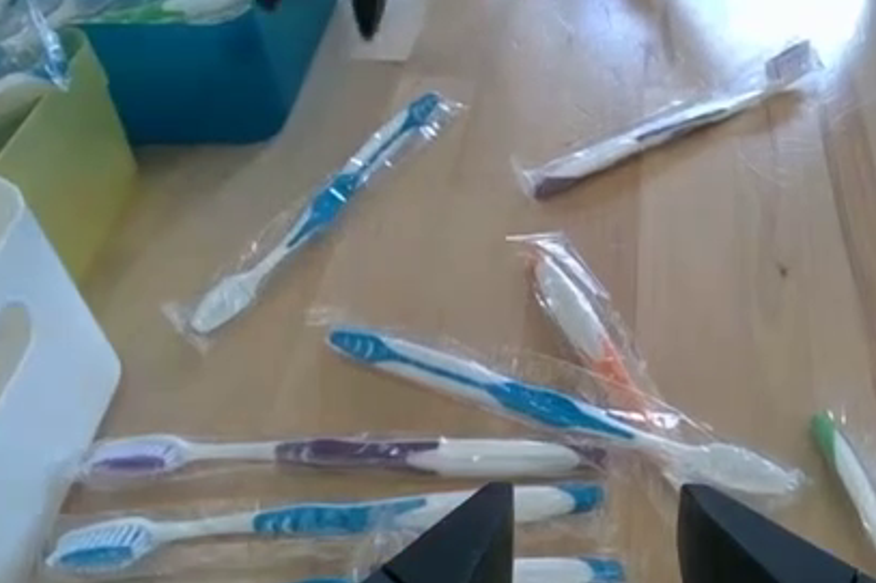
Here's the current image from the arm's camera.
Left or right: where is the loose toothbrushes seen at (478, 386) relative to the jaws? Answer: left
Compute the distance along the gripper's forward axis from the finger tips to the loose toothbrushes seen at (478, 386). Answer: 0.155m
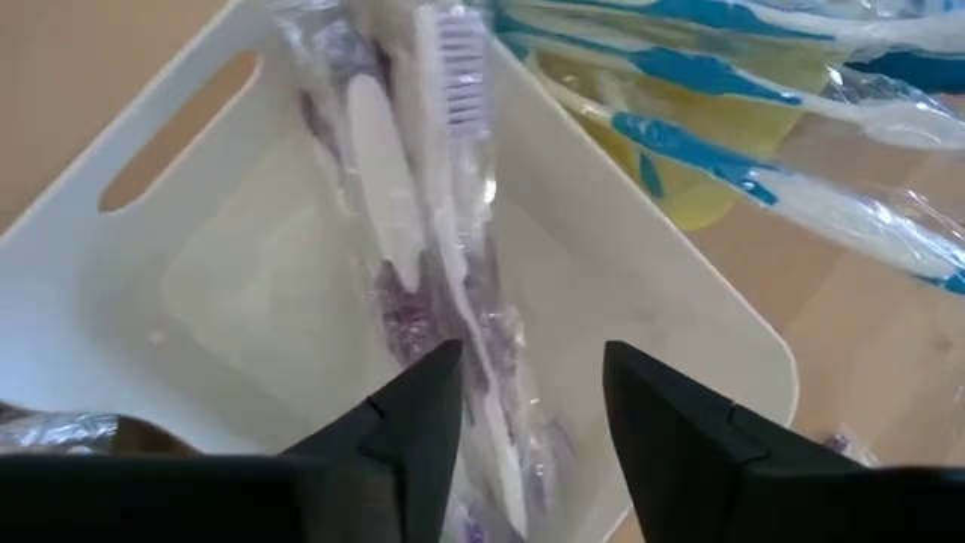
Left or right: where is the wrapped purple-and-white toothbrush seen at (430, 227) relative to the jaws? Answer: left
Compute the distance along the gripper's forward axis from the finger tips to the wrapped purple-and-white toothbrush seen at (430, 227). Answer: 0.039m
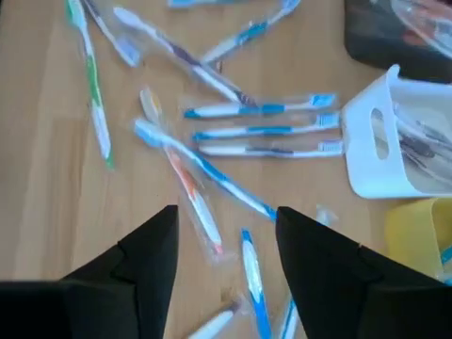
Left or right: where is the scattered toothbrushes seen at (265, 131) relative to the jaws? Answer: right
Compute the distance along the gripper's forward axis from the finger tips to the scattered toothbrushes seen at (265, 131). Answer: 0.241m
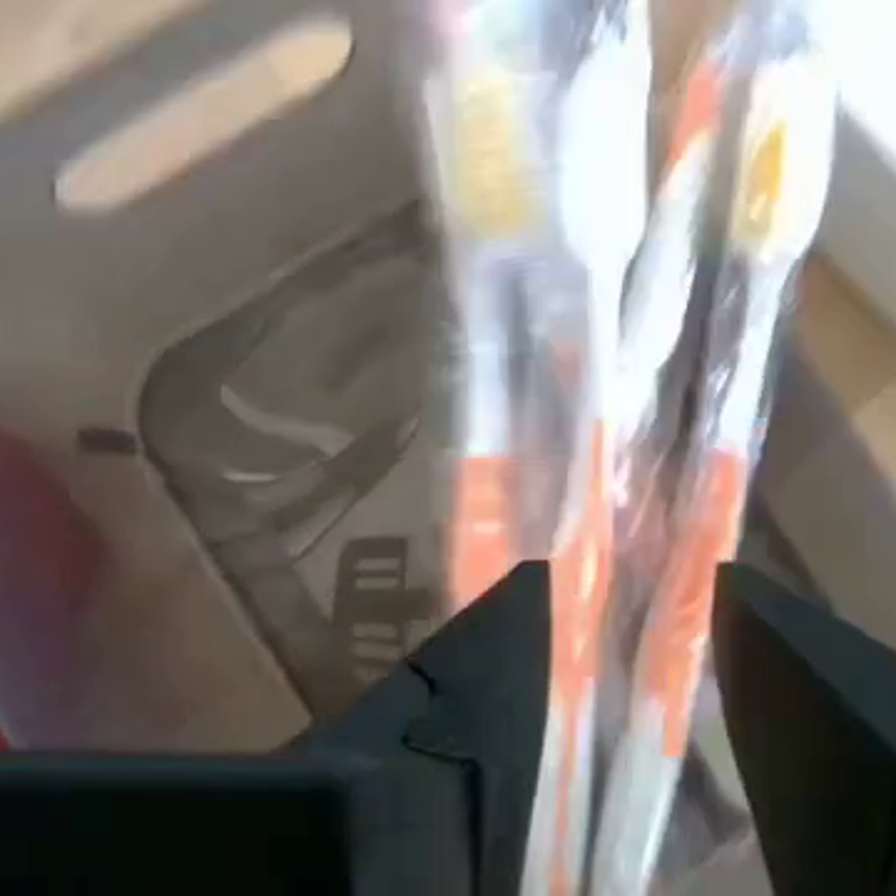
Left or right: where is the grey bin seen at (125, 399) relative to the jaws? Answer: left
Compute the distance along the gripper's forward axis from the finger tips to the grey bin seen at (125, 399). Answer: 0.088m
